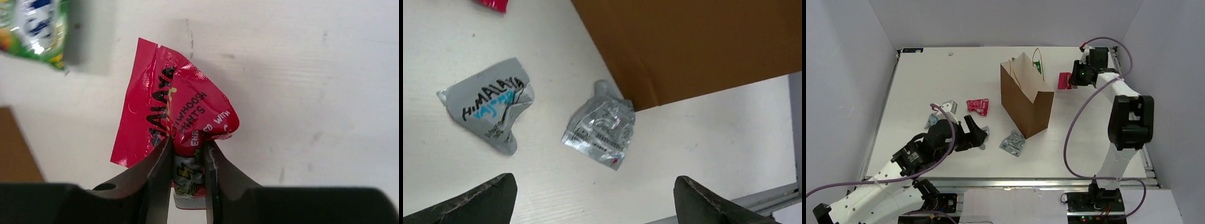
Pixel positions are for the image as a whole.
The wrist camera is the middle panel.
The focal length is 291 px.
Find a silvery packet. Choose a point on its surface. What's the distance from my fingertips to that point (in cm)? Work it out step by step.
Where the fingertips would meet: pixel (593, 181), depth ~ 14.9 cm
Silvery packet: pixel (598, 125), depth ~ 37.2 cm
Forward = object depth - fingertip depth = 37.2 - 14.9 = 22.3 cm
Right of the fingertips ~ -0.1 cm
Down from the fingertips ~ -4.6 cm
Total distance = sqrt(forward**2 + right**2 + down**2) = sqrt(22.3**2 + (-0.1)**2 + (-4.6)**2) = 22.8 cm
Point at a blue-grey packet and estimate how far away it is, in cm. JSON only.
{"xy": [492, 105], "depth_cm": 28.7}
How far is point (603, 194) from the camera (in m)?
0.384
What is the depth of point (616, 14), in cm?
33.0
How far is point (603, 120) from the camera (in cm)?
37.3
